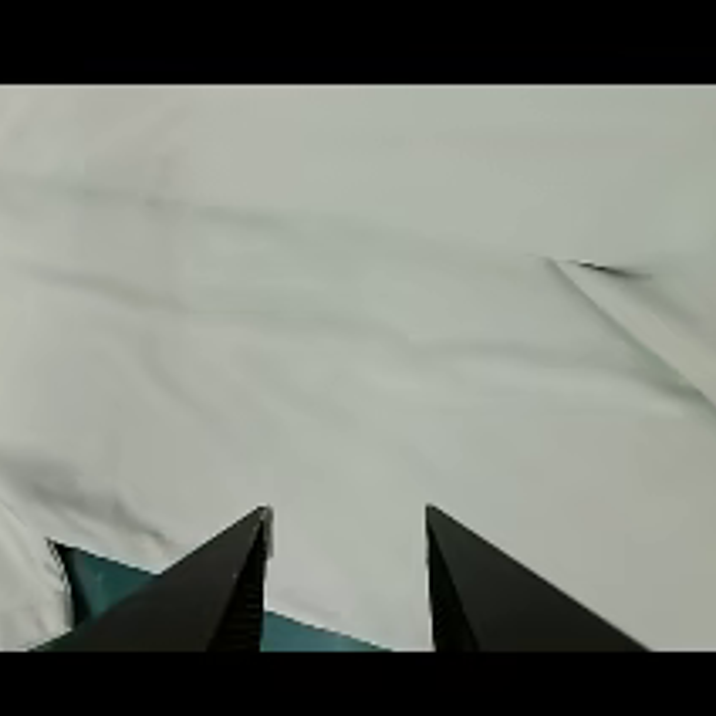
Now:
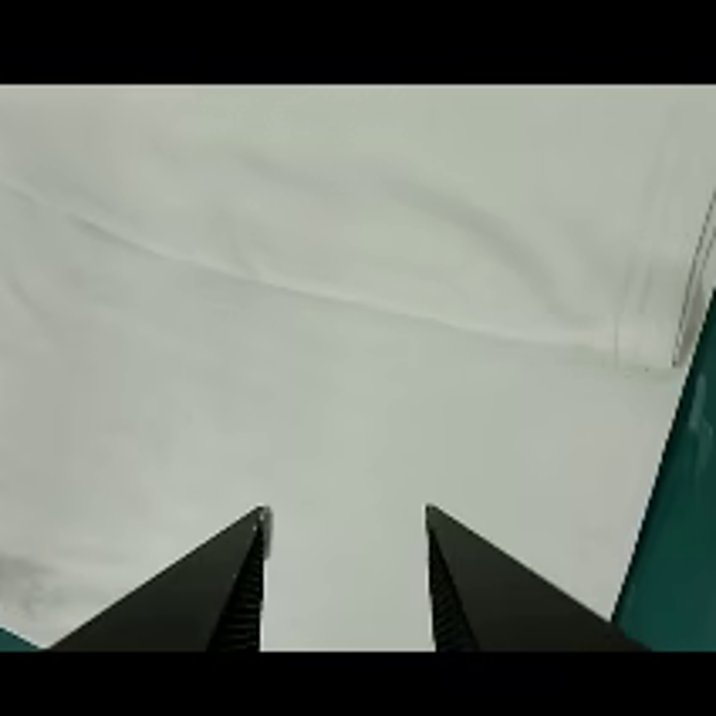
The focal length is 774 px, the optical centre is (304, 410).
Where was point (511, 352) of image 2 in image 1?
[586, 366]
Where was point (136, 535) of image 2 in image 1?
hidden
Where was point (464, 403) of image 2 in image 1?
[542, 418]
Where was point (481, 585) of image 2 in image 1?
on the gripper
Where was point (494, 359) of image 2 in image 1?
[570, 374]
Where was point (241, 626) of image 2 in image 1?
on the gripper
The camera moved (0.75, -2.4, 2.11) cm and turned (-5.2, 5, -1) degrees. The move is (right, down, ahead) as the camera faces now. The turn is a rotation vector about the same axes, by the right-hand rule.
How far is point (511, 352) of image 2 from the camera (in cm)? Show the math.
Same point in image 1: (586, 366)
Lens distortion: small
Without the rotation = (586, 366) rotated by (5.2, -5, 1) degrees = (515, 301)
Parallax in y = 301 - 352 = -51 px
Pixels from centre = 301 - 410 = -109 px
Depth = (focal length · move down - pixels from centre · move ahead) / parallax = (774 · (-2.4) - (-109) · 2.11) / (-51) = (-1857.6 - (-229.99)) / (-51) = -1627.61 / (-51) = 31.9 cm
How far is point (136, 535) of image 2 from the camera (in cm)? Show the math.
Same point in image 1: hidden, so can't triangulate
Depth by eye ≈ 42.7 cm
